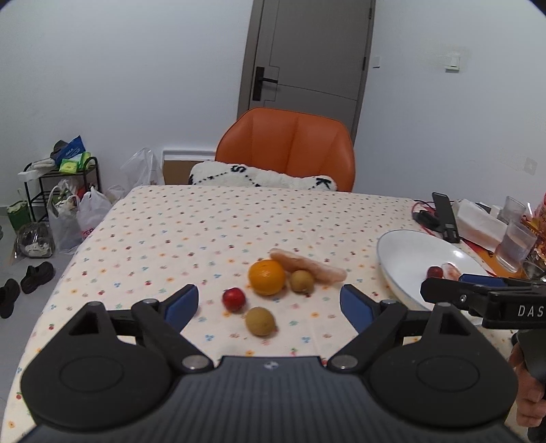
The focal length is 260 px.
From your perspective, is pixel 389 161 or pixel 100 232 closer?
pixel 100 232

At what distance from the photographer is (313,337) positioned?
0.224 meters

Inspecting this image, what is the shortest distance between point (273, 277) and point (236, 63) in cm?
161.0

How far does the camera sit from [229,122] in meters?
1.589

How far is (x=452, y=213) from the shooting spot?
0.469 meters

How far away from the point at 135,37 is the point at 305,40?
114.0 centimetres

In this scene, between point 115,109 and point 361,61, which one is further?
point 361,61

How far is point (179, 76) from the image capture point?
1356mm

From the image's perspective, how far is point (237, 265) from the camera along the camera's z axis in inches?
12.10

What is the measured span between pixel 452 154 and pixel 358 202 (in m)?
0.801

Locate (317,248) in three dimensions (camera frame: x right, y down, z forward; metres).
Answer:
(0.068, 0.030, 0.364)

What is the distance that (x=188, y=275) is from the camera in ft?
0.911

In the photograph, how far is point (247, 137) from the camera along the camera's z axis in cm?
85.0

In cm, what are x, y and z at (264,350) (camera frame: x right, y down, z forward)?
(-0.6, 10.8, 20.6)

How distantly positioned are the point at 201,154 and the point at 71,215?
3.136 feet

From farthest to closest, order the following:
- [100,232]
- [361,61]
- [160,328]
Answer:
[361,61] > [100,232] > [160,328]

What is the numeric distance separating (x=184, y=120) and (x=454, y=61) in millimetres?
1635

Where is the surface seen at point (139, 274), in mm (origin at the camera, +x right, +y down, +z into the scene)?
(-153, 54, 263)

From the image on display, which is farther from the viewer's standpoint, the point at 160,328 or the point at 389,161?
the point at 389,161

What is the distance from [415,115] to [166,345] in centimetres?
151.0

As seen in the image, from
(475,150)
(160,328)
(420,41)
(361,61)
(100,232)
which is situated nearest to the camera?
(160,328)

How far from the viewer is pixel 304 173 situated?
86.6cm

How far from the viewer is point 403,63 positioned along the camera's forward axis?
1.150 meters
